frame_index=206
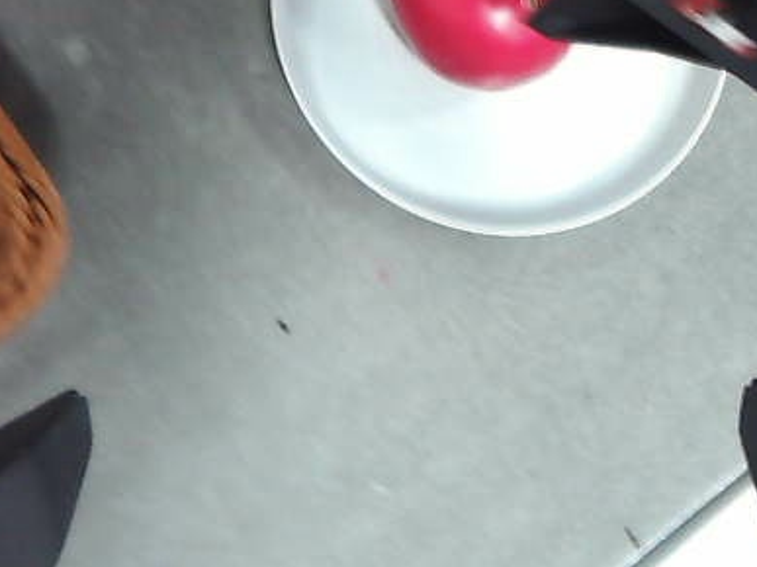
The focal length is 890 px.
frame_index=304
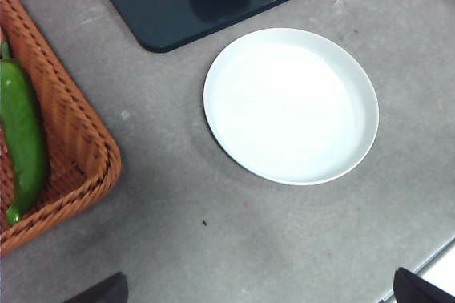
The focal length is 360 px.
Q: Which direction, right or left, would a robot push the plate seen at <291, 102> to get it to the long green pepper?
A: left
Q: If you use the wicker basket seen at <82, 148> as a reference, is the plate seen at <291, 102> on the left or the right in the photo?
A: right
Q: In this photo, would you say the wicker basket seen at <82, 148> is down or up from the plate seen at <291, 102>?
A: down
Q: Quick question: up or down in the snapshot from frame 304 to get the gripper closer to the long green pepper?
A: up
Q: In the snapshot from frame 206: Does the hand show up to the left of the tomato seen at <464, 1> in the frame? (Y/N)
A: Y
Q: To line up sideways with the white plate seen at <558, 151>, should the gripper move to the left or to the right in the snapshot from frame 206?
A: right
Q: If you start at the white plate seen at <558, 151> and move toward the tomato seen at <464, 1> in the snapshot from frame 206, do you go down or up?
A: up
